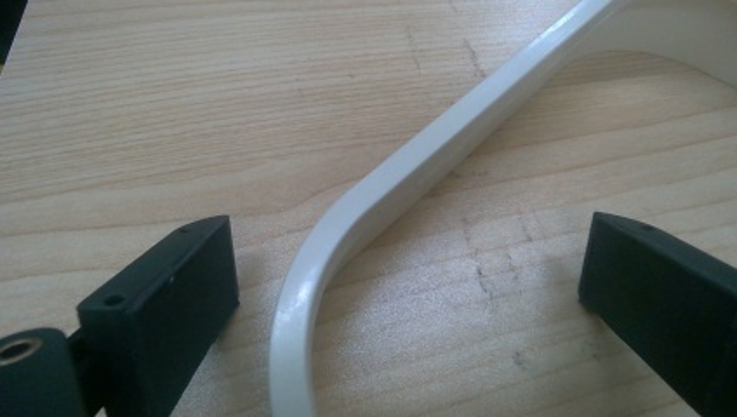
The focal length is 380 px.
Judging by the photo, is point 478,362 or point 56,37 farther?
point 56,37

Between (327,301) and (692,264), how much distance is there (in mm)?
75

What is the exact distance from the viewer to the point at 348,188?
4.47 inches

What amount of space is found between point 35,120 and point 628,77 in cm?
20.5

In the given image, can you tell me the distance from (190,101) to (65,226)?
0.176 ft

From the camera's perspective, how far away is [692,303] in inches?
2.47

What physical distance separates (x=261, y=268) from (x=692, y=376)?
0.306 ft

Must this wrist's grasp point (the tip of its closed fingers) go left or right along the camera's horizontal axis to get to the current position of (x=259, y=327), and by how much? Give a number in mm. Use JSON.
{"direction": "left", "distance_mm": 37}

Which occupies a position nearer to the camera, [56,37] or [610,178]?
[610,178]

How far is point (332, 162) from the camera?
117 mm

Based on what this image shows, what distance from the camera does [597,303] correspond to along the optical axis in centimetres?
8.6

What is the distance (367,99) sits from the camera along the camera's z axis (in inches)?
5.08

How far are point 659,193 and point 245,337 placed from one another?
0.410 ft

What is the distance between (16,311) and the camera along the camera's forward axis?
0.096m

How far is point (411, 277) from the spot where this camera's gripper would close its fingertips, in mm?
17

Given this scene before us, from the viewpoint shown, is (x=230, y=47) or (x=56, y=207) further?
(x=230, y=47)

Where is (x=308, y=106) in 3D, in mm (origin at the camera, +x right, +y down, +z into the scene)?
(-20, -34, 127)

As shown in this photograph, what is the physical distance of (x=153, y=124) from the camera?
0.406 feet

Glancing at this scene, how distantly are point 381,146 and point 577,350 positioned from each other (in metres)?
0.078

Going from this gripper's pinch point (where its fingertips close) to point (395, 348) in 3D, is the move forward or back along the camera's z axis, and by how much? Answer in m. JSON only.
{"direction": "back", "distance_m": 0.021}

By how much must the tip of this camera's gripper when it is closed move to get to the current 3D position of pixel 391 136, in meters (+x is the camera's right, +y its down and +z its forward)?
(-0.002, -0.031, 0.008)

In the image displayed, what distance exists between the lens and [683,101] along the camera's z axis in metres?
0.129

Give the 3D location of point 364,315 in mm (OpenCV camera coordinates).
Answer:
(-1, 27, 96)

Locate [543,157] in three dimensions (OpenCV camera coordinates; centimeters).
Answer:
(5.5, -1.6, 11.9)

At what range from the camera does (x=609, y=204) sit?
111 millimetres

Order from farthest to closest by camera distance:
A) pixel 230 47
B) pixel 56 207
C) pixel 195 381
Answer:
1. pixel 230 47
2. pixel 56 207
3. pixel 195 381

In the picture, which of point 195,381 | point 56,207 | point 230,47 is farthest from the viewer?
point 230,47
